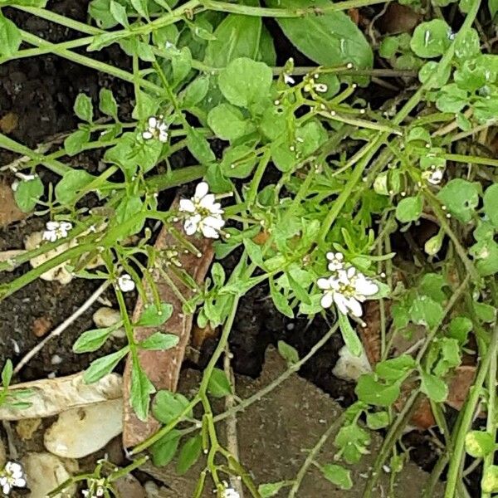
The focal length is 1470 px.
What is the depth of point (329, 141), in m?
0.395
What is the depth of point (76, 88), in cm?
46.1
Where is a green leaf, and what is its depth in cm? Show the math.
Position in the image: (140, 391)
Edge pixels: (137, 359), (144, 421)
Apparent size = √((144 - 137)² + (421 - 359)²) = 62 px
Physical size ≈ 1.5 cm
Distance = focal length × physical size / apparent size = 1470 × 1.5 / 62 = 35.6 cm
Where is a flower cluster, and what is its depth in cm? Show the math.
Position in the image: (345, 286)
Edge pixels: (327, 253), (362, 314)
Apparent size = √((362 - 327)² + (314 - 253)²) = 70 px
Physical size ≈ 1.6 cm
Distance = focal length × physical size / apparent size = 1470 × 1.6 / 70 = 33.6 cm
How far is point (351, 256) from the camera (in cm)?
34.3
